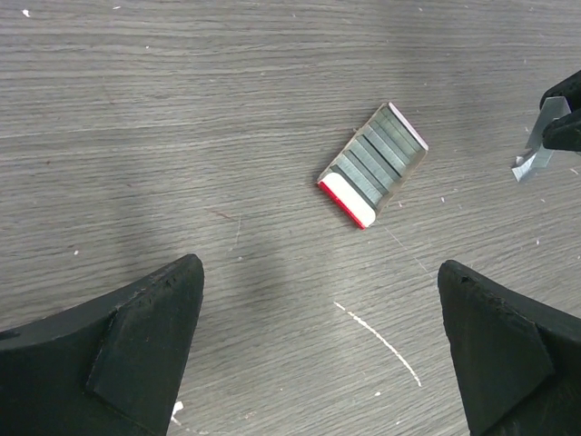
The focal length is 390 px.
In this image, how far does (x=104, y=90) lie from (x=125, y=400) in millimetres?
147

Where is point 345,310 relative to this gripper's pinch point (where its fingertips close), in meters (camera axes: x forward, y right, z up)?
(0.071, 0.021, -0.033)

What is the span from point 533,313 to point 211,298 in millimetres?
147

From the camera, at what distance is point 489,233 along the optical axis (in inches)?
10.37

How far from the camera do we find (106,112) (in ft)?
0.621

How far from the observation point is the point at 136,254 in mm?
187

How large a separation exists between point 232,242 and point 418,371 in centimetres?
13.8

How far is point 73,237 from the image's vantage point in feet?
0.590

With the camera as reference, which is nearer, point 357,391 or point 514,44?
point 357,391

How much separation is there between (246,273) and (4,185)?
0.361 ft

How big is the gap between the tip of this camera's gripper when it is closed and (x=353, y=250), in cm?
8.1

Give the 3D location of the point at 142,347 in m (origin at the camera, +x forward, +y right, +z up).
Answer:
(0.103, -0.038, -0.033)

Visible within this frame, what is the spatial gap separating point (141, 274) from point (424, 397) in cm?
17.9

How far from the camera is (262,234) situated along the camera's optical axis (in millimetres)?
209

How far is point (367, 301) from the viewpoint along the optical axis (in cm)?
22.6

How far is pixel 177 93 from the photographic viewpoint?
201 millimetres

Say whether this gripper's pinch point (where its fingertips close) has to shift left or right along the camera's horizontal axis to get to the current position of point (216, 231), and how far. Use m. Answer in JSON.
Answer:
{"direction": "left", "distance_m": 0.047}

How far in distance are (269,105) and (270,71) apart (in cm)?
2.0

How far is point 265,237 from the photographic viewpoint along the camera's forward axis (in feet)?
0.686

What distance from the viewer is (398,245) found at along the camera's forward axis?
237 mm

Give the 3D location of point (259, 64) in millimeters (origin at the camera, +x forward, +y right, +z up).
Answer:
(217, -17, 84)

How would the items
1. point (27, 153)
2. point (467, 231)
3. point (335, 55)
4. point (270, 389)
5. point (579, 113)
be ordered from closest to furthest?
point (579, 113)
point (27, 153)
point (270, 389)
point (335, 55)
point (467, 231)

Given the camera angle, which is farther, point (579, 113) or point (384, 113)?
point (384, 113)

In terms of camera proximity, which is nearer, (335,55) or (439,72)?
(335,55)

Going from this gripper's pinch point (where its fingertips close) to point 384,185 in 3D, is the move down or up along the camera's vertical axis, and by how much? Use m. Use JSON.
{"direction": "up", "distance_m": 0.038}

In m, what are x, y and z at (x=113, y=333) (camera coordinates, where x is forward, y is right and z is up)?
(0.089, -0.039, -0.026)

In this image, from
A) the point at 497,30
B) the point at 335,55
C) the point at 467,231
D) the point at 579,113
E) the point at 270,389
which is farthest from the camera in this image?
the point at 497,30
